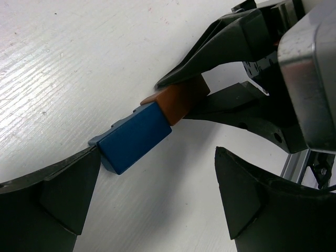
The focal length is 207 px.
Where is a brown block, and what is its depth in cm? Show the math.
Pixel: (181, 100)
Edges: (169, 86), (185, 115)
Apparent size = sqrt((185 - 169)**2 + (115 - 86)**2) = 33 px
Physical size ~ 3.0 cm
Depth = focal length * physical size / apparent size = 207 * 3.0 / 33 = 18.8 cm
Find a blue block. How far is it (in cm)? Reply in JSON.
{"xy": [134, 137], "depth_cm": 15.9}
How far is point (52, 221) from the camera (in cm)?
8.8
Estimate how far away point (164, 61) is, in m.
0.213
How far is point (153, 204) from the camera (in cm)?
19.8
